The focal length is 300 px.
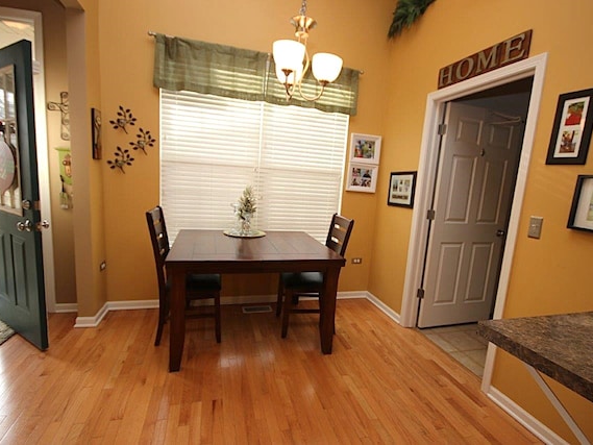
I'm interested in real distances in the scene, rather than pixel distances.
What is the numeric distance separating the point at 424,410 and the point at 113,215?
9.53ft

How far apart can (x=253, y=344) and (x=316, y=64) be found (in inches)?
85.6

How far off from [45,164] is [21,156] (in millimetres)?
610

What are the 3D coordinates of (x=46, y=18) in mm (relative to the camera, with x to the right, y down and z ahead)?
(-2022, -1654, 2473)

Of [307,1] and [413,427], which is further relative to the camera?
[307,1]

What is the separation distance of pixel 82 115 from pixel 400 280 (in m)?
3.09

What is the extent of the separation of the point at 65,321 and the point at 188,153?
182 centimetres

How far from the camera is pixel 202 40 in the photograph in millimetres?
2741

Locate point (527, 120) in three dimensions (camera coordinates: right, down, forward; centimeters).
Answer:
(143, -63, 184)

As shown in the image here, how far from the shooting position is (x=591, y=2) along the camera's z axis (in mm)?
1533

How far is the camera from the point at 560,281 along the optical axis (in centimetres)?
165

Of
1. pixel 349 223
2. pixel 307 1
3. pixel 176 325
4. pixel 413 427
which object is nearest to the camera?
pixel 413 427

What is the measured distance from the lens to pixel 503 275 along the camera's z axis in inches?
77.4

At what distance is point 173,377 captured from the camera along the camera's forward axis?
1999 mm

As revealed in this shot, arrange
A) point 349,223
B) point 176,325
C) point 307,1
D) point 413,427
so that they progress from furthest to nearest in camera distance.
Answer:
point 307,1
point 349,223
point 176,325
point 413,427

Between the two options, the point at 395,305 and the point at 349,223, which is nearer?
the point at 349,223

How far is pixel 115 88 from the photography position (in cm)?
263

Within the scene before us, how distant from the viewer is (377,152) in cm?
335

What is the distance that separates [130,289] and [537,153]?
3405 mm

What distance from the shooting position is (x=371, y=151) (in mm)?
3328

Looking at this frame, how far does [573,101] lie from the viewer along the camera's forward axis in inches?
62.6

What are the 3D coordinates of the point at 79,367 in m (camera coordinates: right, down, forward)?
(-1.46, 0.98, 2.05)
